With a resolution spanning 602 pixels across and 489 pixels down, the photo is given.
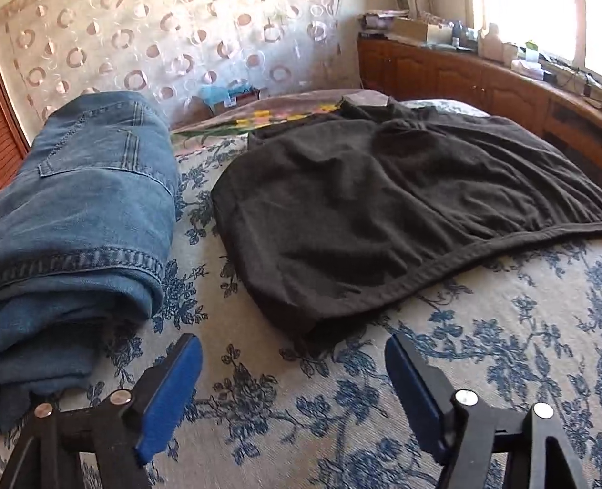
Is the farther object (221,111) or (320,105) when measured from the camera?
(221,111)

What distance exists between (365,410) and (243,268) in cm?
10.0

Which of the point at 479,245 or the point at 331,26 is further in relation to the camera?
the point at 331,26

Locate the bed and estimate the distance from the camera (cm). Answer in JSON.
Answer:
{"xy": [515, 350], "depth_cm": 12.0}

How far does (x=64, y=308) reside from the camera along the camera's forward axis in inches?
4.17

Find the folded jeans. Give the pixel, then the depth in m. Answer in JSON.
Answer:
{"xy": [76, 231], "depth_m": 0.114}

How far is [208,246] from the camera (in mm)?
202

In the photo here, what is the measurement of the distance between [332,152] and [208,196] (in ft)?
0.378

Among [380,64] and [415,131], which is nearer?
[415,131]

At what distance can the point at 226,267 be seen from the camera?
18.6cm

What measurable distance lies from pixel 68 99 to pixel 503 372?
2.224 meters

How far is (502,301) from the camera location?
0.143 m

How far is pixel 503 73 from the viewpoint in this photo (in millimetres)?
973

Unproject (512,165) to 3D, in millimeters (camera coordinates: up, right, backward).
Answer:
(84, 213, -235)

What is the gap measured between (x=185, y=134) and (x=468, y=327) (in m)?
1.240

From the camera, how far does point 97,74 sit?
1290 mm

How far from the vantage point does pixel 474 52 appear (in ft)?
4.178

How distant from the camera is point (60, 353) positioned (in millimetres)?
114

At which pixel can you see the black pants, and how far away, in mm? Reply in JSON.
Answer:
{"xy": [372, 212], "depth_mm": 191}

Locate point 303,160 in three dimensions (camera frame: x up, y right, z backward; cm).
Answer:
(7.0, 0.2, -24.1)
